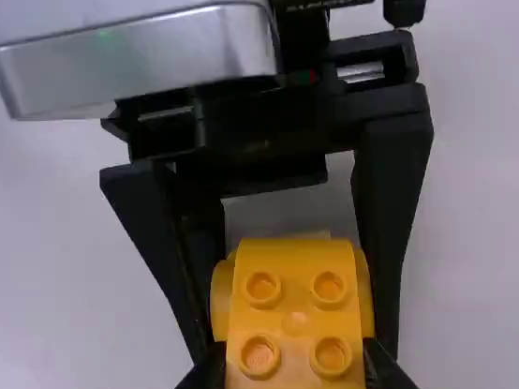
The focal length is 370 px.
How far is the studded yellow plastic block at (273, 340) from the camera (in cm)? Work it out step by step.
Physical span ≈ 3.7 cm
Edges: (216, 340), (362, 340)
Span in the image = 362 − 216 = 146 px
Distance = focal length × physical span ÷ span in the image = 370 × 3.7 ÷ 146 = 9.4 cm
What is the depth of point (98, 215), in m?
0.19
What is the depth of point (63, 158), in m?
0.21
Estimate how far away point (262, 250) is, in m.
0.10
